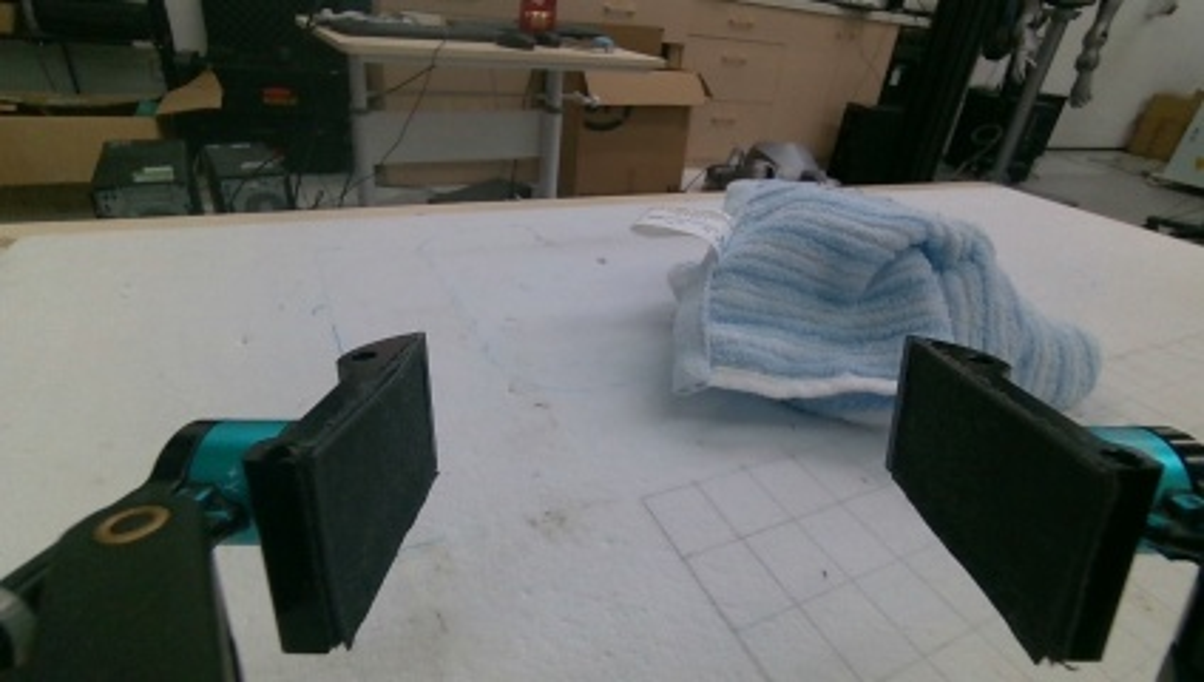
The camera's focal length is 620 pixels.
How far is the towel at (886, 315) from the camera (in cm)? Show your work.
Physical size ≈ 7.9 cm
Edges: (871, 419), (902, 208)
Size in pixels = √((902 − 871)² + (419 − 208)²) = 213 px
Depth = focal length × physical size / size in pixels = 620 × 7.9 / 213 = 23.0 cm
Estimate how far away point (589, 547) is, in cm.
16.8
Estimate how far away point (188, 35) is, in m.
2.316
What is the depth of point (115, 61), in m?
2.277
